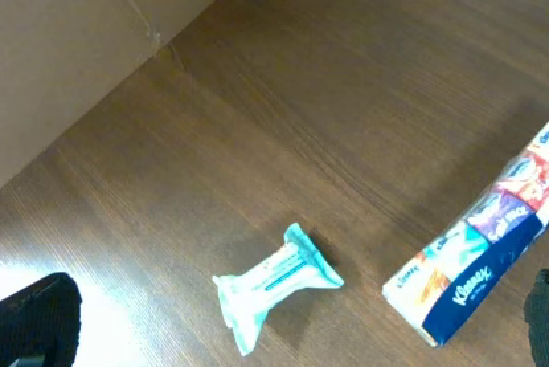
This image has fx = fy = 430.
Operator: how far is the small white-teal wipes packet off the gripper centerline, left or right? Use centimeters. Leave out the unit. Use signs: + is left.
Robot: +4.7
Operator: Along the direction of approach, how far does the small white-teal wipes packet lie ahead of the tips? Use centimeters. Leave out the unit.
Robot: 25.3
